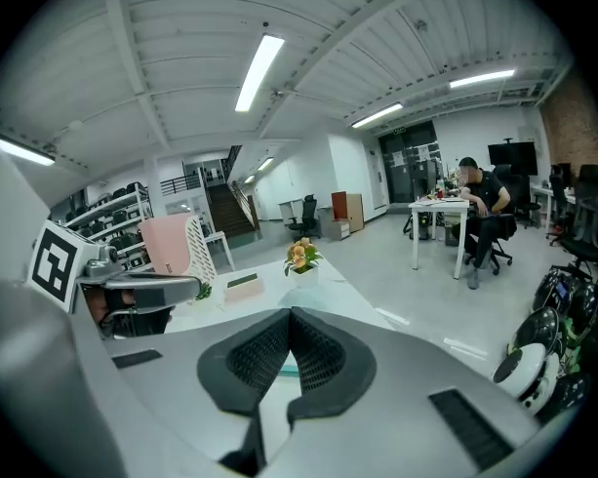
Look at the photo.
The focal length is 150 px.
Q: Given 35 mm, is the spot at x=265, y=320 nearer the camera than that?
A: No
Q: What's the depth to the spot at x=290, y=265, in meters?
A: 0.432 m
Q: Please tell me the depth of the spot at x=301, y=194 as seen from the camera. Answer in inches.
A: 162.7 in
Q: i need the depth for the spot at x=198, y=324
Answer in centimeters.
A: 34.2 cm
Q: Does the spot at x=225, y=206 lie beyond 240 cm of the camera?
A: Yes
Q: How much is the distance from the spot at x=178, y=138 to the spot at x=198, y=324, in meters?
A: 3.556 m
